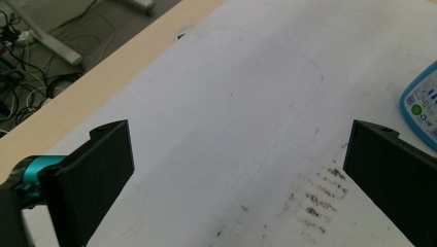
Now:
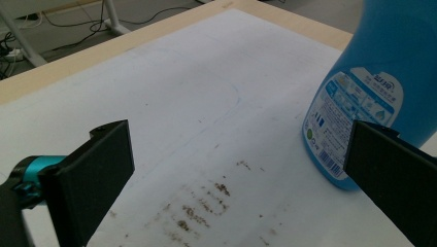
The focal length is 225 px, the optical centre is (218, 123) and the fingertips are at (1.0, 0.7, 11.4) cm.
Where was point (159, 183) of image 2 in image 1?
[275, 175]
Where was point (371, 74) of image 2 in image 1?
out of view
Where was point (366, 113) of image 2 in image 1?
out of view
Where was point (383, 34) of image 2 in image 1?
out of view
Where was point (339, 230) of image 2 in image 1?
out of view
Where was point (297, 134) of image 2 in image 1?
[393, 107]
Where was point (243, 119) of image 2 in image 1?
[334, 98]
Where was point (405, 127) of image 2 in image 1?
out of view
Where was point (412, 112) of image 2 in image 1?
out of view
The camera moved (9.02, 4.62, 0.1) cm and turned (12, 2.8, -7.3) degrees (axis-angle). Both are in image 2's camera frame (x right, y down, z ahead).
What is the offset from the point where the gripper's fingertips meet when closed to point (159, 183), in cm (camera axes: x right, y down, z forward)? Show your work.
Same point in image 1: (275, 175)
Lens distortion: small
Corrected for the turn = (275, 175) rotated by (-12, -2.8, 7.3) degrees = (257, 234)
Disparity in x = 257 - 159 = 98 px
Pixels from centre = 257 - 218 = 39 px
Depth = (focal length · move right - pixels from centre · move ahead) / disparity = (225 · 9.02 - 39 · 0.1) / 98 = (2029.5 - 3.9) / 98 = 2025.6 / 98 = 20.7 cm
Right of the camera = (x - centre x) · depth / focal length = (159 - 218) · 20.7 / 225 = -5.4 cm
Down from the camera = (y - centre y) · depth / focal length = (183 - 123) · 20.7 / 225 = 5.5 cm
From the fingertips = (right, down, depth) - fingertips = (-5.4, 5.5, 20.7) - (1.0, 0.7, 11.4) = (-6.4, 4.8, 9.3) cm
Is that point where the fingertips would close? no
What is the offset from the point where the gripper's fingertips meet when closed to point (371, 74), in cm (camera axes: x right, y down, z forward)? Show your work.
Same point in image 1: out of view, so can't triangulate
Estimated depth ≈ 14.4 cm
Right of the camera = (x - centre x) · depth / focal length = (371 - 218) · 14.4 / 225 = 9.8 cm
Down from the camera = (y - centre y) · depth / focal length = (74 - 123) · 14.4 / 225 = -3.1 cm
From the fingertips = (right, down, depth) - fingertips = (9.8, -3.1, 14.4) - (1.0, 0.7, 11.4) = (8.8, -3.8, 3.0) cm
Is that point where the fingertips would close? no
